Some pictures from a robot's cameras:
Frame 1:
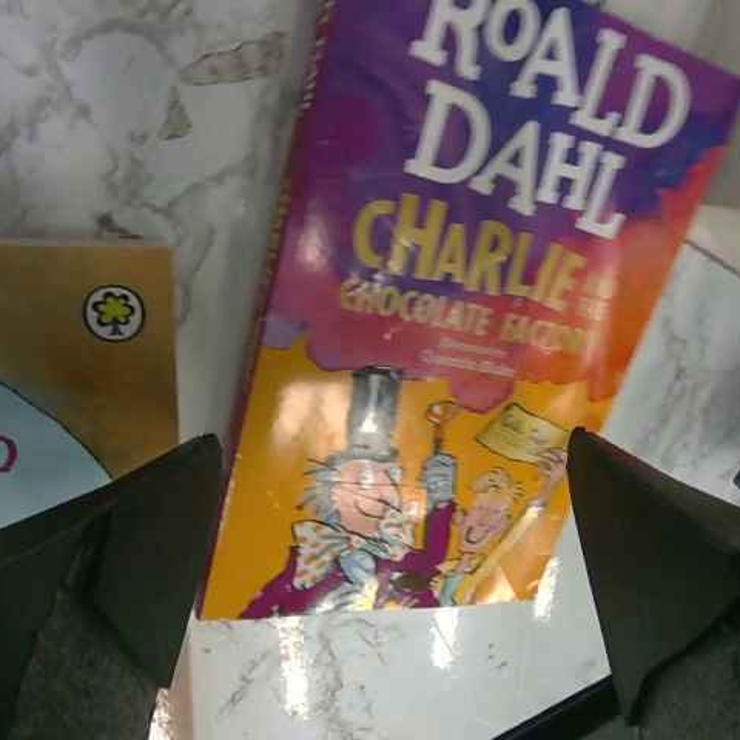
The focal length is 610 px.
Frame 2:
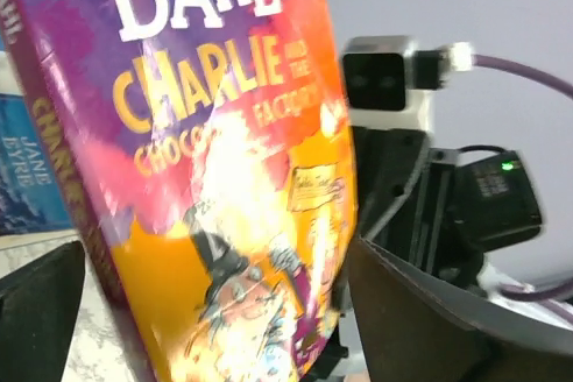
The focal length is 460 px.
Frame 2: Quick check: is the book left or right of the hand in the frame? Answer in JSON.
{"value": "left"}

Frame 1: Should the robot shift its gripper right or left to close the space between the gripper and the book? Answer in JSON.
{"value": "right"}

